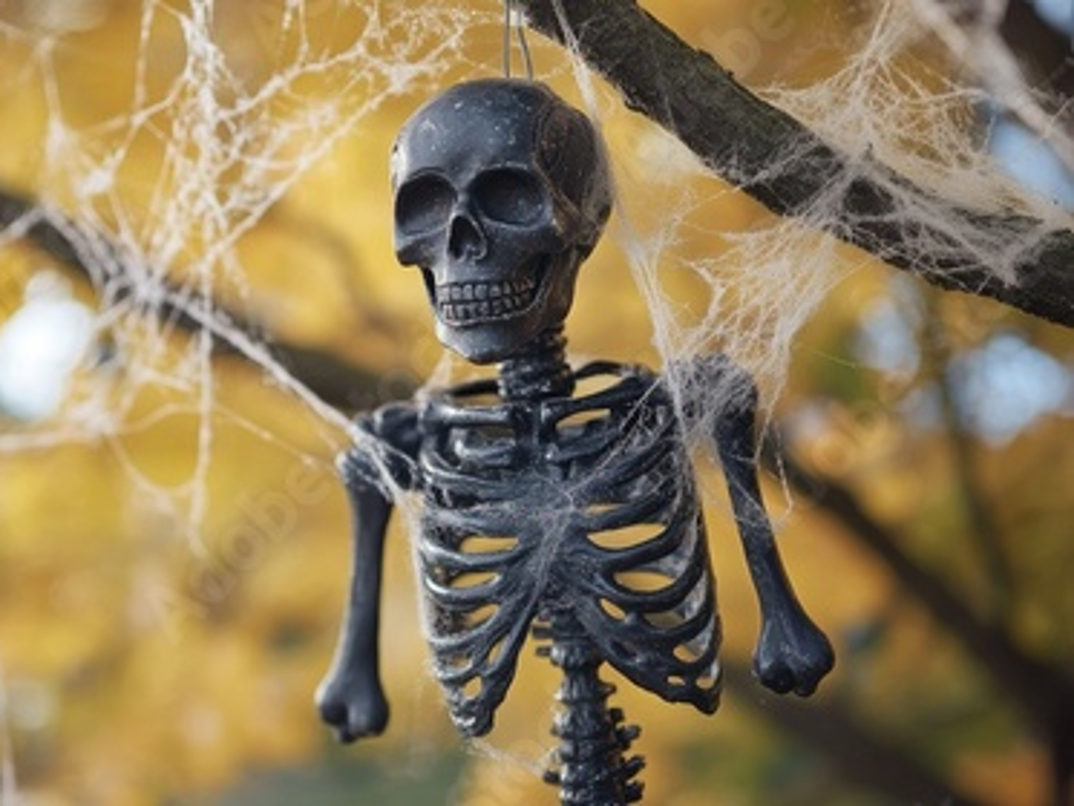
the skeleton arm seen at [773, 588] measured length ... 99 mm
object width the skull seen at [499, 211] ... 59 mm
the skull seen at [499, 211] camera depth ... 677 mm
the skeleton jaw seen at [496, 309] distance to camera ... 674 mm
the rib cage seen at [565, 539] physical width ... 85 mm
